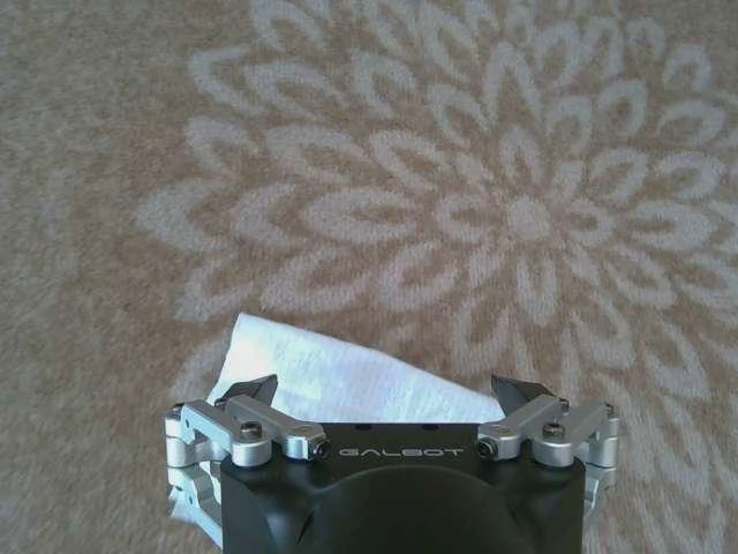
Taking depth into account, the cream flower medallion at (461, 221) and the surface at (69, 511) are 10.1 inches apart.
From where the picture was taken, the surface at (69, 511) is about 8.2 inches away.
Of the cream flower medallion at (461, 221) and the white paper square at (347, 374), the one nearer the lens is the white paper square.
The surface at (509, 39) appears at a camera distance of 12.7 inches.
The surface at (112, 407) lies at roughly 8.8 inches from the camera.
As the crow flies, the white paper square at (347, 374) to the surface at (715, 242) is 10.8 inches.
